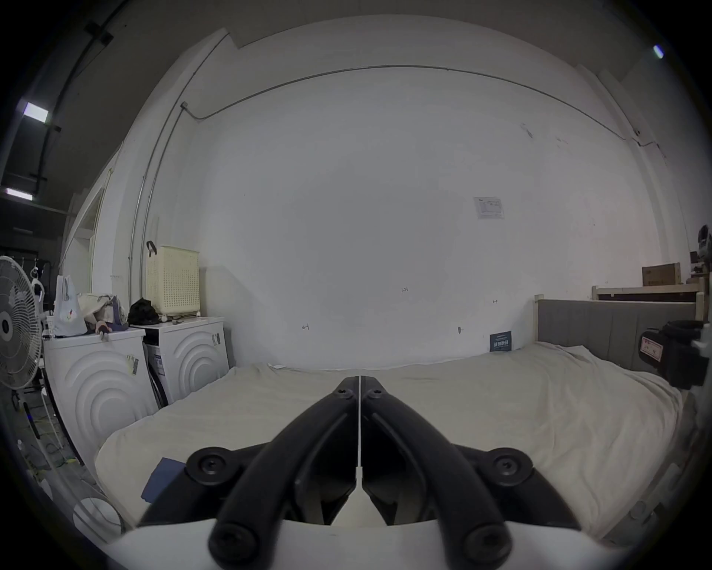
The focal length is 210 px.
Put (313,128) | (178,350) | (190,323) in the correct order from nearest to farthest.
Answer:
(178,350) < (190,323) < (313,128)

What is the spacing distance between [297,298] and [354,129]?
1355mm

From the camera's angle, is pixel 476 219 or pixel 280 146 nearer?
pixel 476 219

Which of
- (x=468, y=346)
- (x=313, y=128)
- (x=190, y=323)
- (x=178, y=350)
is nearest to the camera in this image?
(x=178, y=350)

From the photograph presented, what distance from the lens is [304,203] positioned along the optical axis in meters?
1.374

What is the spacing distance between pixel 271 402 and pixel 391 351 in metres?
0.766

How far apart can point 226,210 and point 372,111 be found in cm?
145.9

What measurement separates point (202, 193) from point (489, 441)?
2.487 metres

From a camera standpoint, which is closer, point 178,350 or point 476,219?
point 178,350

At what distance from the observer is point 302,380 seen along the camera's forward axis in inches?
39.89

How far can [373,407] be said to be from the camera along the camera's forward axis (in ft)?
0.254

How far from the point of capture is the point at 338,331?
4.281 feet

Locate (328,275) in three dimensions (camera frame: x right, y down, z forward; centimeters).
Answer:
(-18.1, -6.5, 133.1)

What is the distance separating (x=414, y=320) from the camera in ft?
4.107

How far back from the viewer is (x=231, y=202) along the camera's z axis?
1.458 meters

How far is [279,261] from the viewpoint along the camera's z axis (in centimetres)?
137.9

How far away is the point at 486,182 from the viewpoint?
1227 mm

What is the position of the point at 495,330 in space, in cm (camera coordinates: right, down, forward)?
(92.1, 29.8, 118.0)

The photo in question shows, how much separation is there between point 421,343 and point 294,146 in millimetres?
1736

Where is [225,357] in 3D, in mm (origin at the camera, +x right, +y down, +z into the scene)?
(-914, 498, 1237)

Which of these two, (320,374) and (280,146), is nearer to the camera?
(320,374)

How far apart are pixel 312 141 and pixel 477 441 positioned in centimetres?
197.7

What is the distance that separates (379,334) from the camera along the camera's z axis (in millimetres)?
1272
